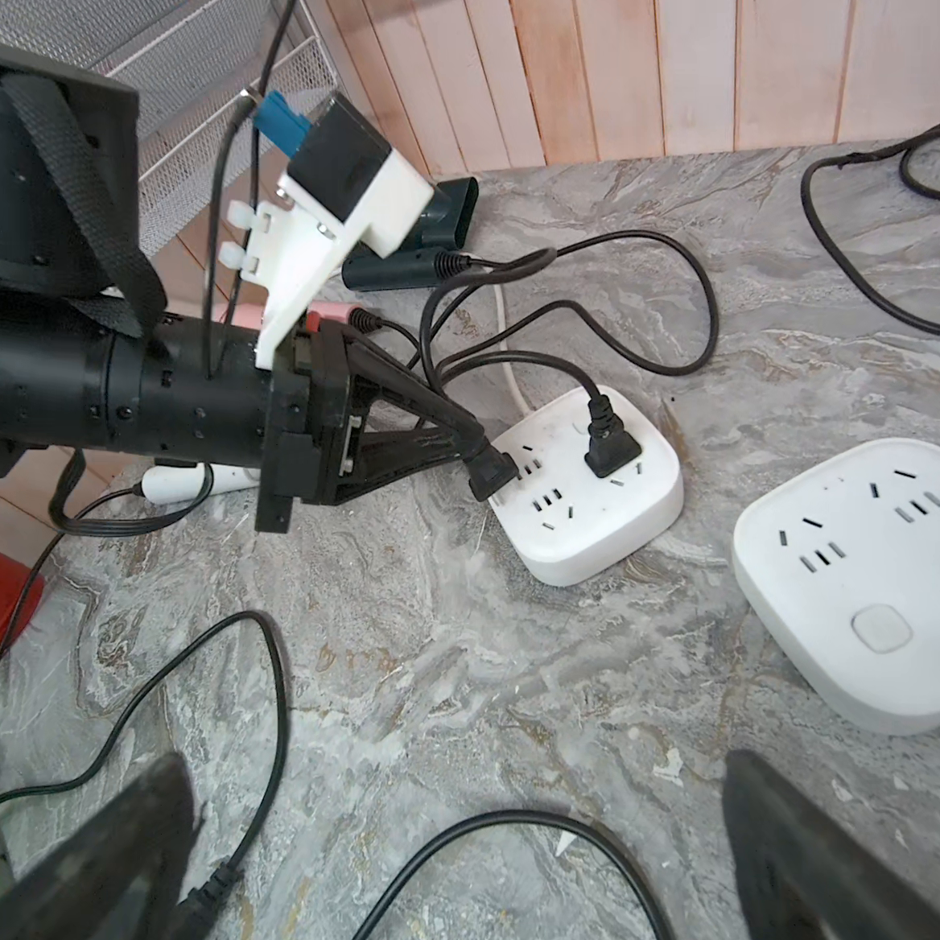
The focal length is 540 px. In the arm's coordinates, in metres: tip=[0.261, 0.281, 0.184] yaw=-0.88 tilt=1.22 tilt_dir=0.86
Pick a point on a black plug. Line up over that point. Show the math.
Black plug: pixel (613, 447)
Where the gripper would land: (636, 895)
Error right in the picture ≈ 0.030 m, ignoring height (the point only appears left of the landing spot because of the viewpoint)
Error up in the picture ≈ 0.173 m
Picture right, in the arm's axes = (cos(yaw), sin(yaw)) = (cos(-0.88), sin(-0.88)) = (0.637, -0.771)
Picture up, in the arm's axes = (-sin(yaw), cos(yaw)) = (0.771, 0.637)
Move = error right × picture right + error up × picture up = 0.030 × (0.637, -0.771) + 0.173 × (0.771, 0.637) = (0.152, 0.087) m
Target = tip + move = (0.261, 0.281) + (0.152, 0.087) = (0.413, 0.368) m
Length of the move = √(0.152² + 0.087²) = 0.175 m
Lined up before moving (within 0.02 m)? 0.175 ≥ 0.02, so no
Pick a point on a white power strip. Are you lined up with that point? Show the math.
White power strip: pixel (575, 521)
Where the gripper would land: (636, 895)
Error right in the picture ≈ 0.003 m
Error up in the picture ≈ 0.147 m
Picture right, in the arm's axes = (cos(yaw), sin(yaw)) = (cos(-0.88), sin(-0.88)) = (0.637, -0.771)
Picture up, in the arm's axes = (-sin(yaw), cos(yaw)) = (0.771, 0.637)
Move = error right × picture right + error up × picture up = 0.003 × (0.637, -0.771) + 0.147 × (0.771, 0.637) = (0.115, 0.091) m
Target = tip + move = (0.261, 0.281) + (0.115, 0.091) = (0.376, 0.372) m
Length of the move = √(0.115² + 0.091²) = 0.147 m
Lined up (within 0.02 m)? 0.147 ≥ 0.02, so no
